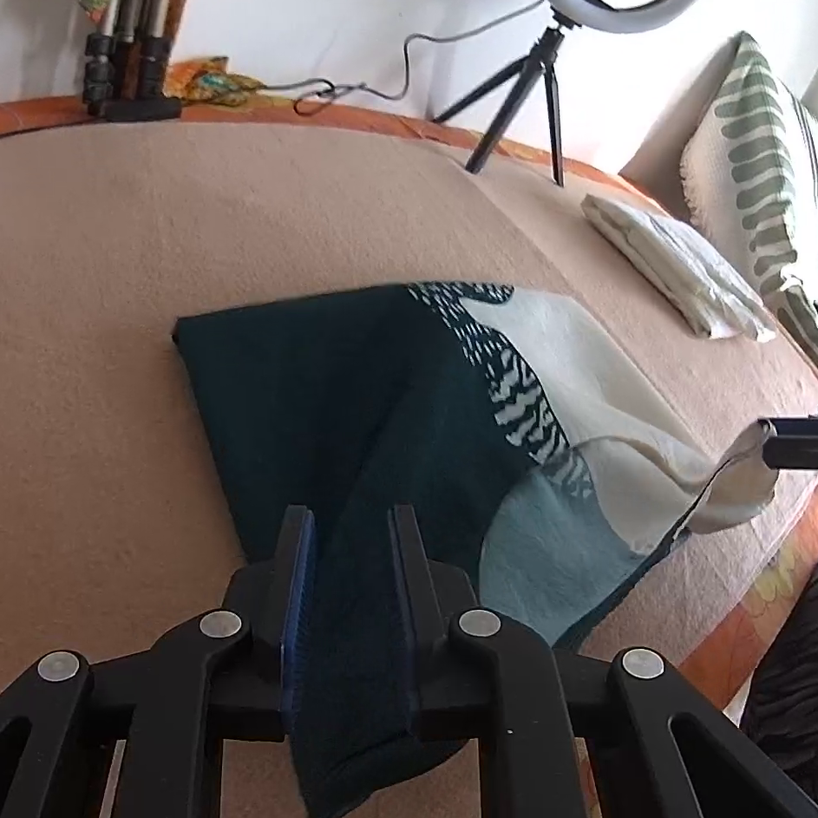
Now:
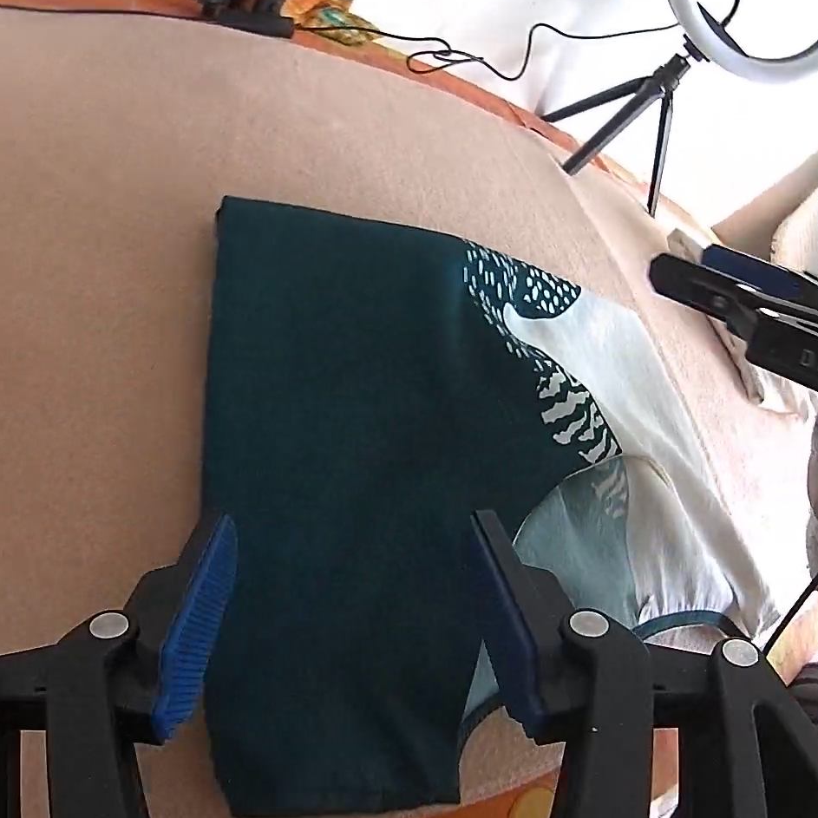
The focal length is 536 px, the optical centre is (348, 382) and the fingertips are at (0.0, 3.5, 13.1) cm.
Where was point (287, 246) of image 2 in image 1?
[248, 348]
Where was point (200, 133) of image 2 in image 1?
[129, 248]
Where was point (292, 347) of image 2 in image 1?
[282, 447]
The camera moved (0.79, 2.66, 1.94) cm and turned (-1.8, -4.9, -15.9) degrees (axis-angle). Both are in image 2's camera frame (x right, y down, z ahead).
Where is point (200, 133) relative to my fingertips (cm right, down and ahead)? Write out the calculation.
Match in image 1: (129, 248)
Lens distortion: too large to triangulate
Estimated depth ≈ 26.7 cm
Right of the camera ≈ -8.2 cm
Down from the camera ≈ -13.9 cm
Offset = (right, down, depth) − fingertips = (-8.2, -13.9, 26.7) − (0.0, 3.5, 13.1) = (-8.2, -17.4, 13.6) cm
Is that point where the fingertips would close? no
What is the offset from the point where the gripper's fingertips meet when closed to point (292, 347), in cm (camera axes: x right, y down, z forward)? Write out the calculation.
Match in image 1: (282, 447)
Lens distortion: small
Corrected for the turn = (282, 447) rotated by (1.8, 4.9, 15.9) degrees = (315, 416)
Shift in y = 416 − 347 = 69 px
Pixels from centre = 416 − 382 = 34 px
Depth = (focal length × move down − pixels from centre × move ahead) / shift = (536 × 2.66 − 34 × 1.94) / 69 = (1425.76 − 65.96) / 69 = 1359.8 / 69 = 19.7 cm
Right of the camera = (x − centre x) × depth / focal length = (292 − 348) × 19.7 / 536 = -2.1 cm
Down from the camera = (y − centre y) × depth / focal length = (347 − 382) × 19.7 / 536 = -1.3 cm
Offset = (right, down, depth) − fingertips = (-2.1, -1.3, 19.7) − (0.0, 3.5, 13.1) = (-2.1, -4.8, 6.6) cm
Is that point where the fingertips would close? no
